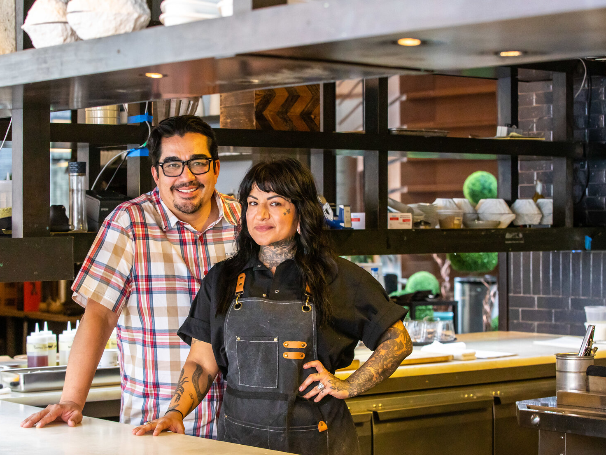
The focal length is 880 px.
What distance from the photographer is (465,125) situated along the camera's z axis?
9865mm

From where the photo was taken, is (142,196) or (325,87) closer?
(142,196)

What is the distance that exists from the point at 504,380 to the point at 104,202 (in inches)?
87.6

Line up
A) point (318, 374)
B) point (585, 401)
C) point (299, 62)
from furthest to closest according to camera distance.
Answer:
point (585, 401)
point (318, 374)
point (299, 62)

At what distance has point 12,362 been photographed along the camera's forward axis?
406 centimetres

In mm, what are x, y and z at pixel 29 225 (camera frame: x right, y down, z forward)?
(-696, -6, 2214)

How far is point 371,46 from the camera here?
1.36 meters

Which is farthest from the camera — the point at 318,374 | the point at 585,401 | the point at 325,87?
the point at 325,87

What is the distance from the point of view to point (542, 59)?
148cm

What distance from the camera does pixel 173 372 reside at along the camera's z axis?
9.11ft

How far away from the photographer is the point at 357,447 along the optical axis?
2.73m

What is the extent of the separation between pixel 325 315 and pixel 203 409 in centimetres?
50

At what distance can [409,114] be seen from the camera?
10280 mm

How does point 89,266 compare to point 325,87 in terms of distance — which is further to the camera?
point 325,87

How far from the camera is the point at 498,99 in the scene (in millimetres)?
5665

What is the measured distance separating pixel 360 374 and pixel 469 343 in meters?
2.72

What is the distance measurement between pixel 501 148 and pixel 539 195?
0.67 m

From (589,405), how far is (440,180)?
6728mm

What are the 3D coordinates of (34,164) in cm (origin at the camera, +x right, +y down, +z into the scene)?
(-69, -16, 223)

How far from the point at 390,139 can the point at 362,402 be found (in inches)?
55.3

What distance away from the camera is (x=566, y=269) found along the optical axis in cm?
588

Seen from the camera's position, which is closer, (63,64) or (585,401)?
(63,64)

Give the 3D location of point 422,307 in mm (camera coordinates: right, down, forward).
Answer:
(765, 513, 5681)
